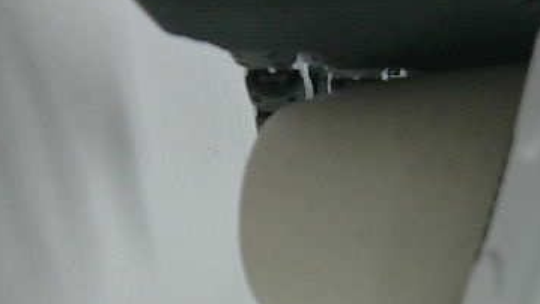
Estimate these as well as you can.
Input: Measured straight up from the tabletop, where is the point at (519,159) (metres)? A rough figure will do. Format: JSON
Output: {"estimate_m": 0.16}
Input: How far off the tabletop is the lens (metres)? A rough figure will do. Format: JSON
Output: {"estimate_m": 0.16}
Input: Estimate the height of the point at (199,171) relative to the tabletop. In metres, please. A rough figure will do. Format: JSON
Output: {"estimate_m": 0.00}
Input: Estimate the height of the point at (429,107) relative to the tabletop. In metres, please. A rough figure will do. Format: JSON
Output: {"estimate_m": 0.15}
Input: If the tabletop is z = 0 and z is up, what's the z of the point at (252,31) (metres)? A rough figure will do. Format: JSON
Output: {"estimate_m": 0.13}
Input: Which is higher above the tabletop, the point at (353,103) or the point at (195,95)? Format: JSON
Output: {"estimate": "point at (353,103)"}
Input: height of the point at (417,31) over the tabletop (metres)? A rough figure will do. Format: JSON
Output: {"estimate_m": 0.15}
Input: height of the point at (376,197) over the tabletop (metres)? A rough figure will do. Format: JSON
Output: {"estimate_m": 0.14}
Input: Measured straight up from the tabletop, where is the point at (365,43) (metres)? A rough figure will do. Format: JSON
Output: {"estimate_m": 0.14}
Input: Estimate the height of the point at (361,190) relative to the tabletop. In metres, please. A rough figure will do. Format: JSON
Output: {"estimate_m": 0.14}
